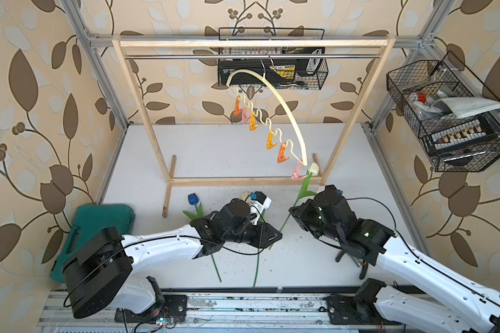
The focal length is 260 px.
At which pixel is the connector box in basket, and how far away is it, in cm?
(440, 139), 70.9 cm
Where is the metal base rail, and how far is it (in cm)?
(222, 309), 76.7 cm
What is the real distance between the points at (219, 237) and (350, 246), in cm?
29.3
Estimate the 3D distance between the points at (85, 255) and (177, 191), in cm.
55.4
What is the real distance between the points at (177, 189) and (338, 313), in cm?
65.9
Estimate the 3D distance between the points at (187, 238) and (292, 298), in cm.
43.3
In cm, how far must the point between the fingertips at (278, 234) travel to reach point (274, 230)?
4.6
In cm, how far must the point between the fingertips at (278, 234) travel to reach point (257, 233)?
10.4
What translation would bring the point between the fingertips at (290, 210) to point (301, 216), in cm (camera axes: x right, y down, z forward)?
0.3, -1.0, -11.1
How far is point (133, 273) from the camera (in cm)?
45.9
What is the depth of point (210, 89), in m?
1.106
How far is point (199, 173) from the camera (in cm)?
106.4
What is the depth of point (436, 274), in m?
0.468
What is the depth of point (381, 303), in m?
0.618
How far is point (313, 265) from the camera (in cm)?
83.9
